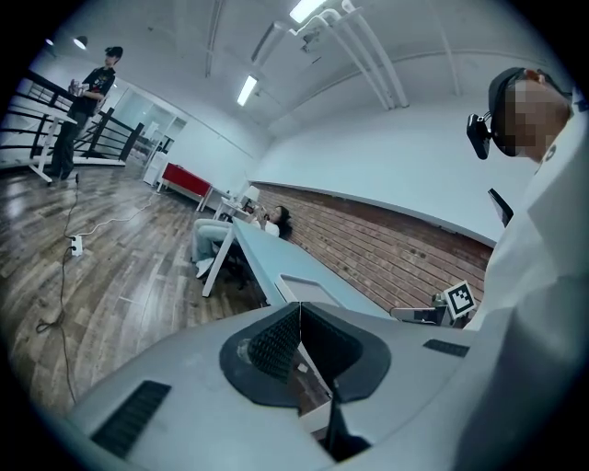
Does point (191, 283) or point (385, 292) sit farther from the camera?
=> point (191, 283)
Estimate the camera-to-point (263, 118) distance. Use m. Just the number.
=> 3.191
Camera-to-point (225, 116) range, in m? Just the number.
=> 3.023
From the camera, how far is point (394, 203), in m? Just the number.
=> 0.877
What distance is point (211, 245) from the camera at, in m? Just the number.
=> 1.240
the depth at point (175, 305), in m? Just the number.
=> 0.780
